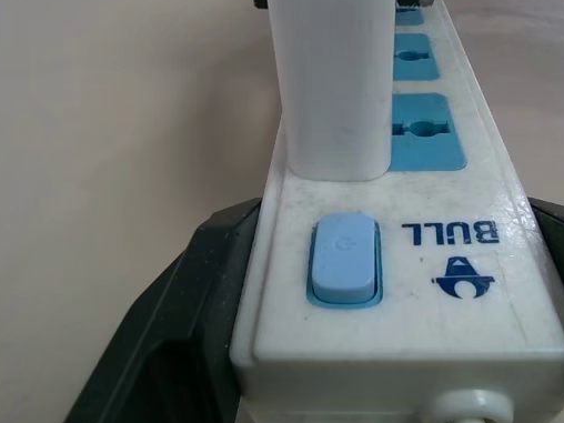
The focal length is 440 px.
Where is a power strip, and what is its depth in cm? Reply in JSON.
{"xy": [436, 280], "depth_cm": 7.5}
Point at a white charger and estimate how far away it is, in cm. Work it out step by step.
Pixel: (329, 47)
Edge pixels: (274, 47), (393, 47)
Span in the image = 393 - 274 = 119 px
Actual span ≈ 2.1 cm
Distance from the camera = focal length · actual span / span in the image = 440 · 2.1 / 119 = 7.8 cm
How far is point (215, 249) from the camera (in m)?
0.074
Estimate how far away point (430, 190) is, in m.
0.091
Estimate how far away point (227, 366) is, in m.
0.067
